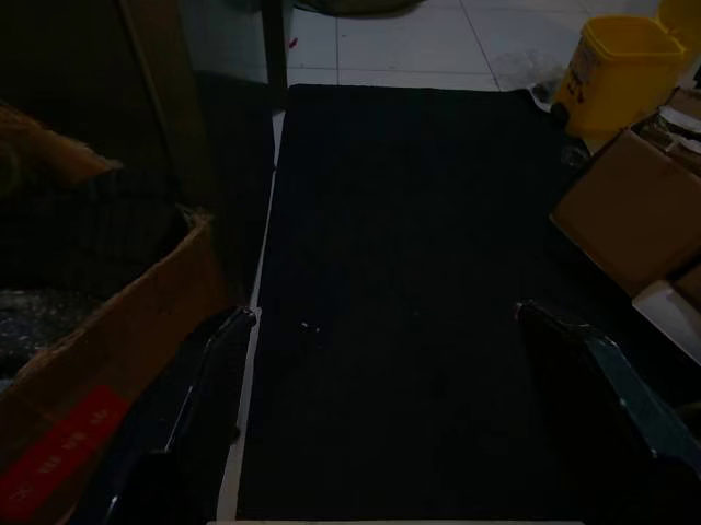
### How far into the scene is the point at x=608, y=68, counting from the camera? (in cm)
Somewhere near 116.6 cm.

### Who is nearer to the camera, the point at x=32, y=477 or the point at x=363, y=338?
Should be the point at x=32, y=477.

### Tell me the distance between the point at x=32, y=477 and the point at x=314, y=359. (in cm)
Around 60.2 cm, point to point.

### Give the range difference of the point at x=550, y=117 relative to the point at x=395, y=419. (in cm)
Roughly 57.7 cm farther from the camera.

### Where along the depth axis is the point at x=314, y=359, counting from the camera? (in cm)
Estimated at 89.5 cm.

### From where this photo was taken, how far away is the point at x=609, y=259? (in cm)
Maybe 94.8 cm.

